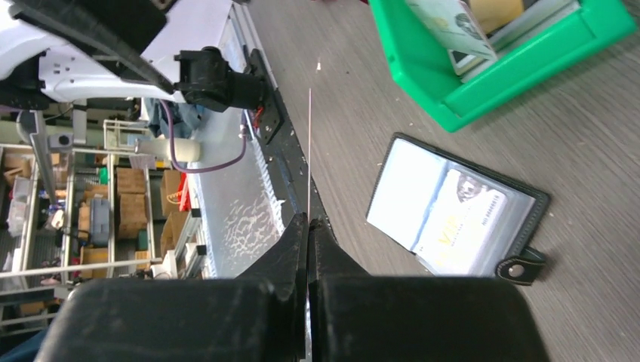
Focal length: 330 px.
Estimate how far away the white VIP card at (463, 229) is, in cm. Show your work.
Real size ≈ 5.4 cm
Edge pixels: (428, 210), (485, 241)
Size in pixels = √((485 - 428)² + (241 - 210)²) = 65 px
Distance from the camera = focal length · real size / size in pixels = 330 · 5.4 / 65 = 27.4 cm
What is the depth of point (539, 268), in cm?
21.9
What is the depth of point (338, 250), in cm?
10.3
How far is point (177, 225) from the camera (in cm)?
286.4
